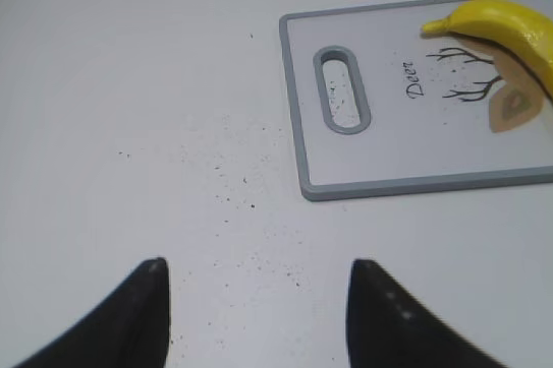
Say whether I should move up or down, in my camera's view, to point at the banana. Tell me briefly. Move the hand up.
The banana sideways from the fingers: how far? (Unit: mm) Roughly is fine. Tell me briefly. My estimate is 239 millimetres right.
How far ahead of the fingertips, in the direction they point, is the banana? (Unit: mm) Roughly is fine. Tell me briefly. Looks like 333 millimetres.
